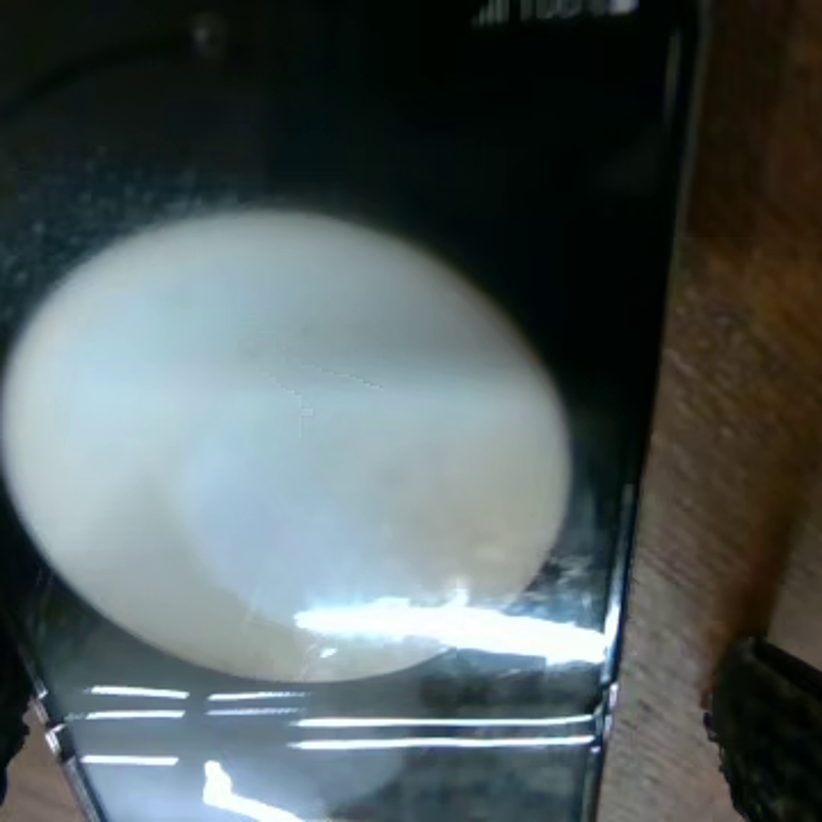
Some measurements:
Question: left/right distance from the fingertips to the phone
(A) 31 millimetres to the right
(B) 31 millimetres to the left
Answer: B

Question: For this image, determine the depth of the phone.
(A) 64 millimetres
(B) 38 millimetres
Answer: A

